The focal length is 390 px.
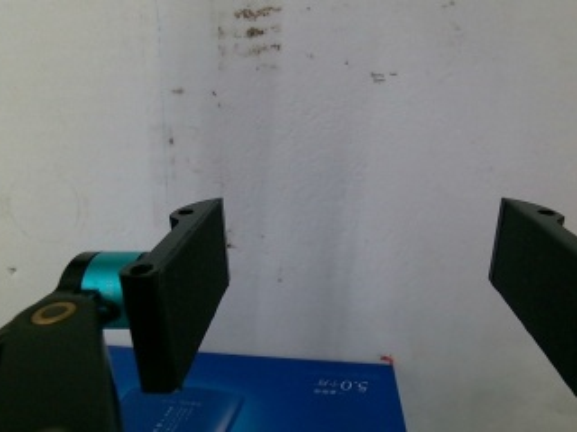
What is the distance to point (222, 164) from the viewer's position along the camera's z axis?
259mm

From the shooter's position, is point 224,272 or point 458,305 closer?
point 224,272

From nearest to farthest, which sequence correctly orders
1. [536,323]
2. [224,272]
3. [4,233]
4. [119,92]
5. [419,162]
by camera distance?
[536,323], [224,272], [419,162], [119,92], [4,233]

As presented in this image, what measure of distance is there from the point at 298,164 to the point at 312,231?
4.4cm

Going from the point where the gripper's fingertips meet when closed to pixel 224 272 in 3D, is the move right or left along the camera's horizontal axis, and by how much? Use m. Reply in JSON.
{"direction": "left", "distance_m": 0.039}

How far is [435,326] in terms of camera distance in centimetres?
25.7

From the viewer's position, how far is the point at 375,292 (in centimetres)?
25.9

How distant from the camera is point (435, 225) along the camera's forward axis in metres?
0.245

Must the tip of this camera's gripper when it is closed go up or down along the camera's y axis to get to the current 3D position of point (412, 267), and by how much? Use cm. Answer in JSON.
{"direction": "down", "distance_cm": 2.6}

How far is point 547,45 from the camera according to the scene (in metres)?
0.217

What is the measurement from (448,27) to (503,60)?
0.039m

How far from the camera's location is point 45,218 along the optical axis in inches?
11.17

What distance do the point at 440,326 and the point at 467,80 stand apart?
16.1 centimetres

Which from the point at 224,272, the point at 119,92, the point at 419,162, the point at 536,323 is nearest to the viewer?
the point at 536,323

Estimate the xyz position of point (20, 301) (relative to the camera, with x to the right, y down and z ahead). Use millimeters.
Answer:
(-190, 61, 297)

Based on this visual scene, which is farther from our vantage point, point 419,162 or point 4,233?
point 4,233

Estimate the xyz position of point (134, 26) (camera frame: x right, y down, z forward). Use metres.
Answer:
(-0.095, -0.118, 0.253)

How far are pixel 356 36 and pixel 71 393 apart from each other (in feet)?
0.764

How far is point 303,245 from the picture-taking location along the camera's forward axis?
0.260 meters

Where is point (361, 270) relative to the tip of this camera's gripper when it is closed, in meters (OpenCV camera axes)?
(0.028, 0.029, 0.146)

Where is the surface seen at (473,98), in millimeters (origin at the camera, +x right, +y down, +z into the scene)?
(113, -72, 229)

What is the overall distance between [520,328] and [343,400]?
129 millimetres

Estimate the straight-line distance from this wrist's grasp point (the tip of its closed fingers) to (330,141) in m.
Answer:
0.145

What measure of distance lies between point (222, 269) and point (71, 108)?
212 mm

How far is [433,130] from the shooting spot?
0.235m

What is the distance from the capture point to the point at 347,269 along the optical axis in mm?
259

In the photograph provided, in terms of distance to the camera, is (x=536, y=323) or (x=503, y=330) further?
(x=503, y=330)
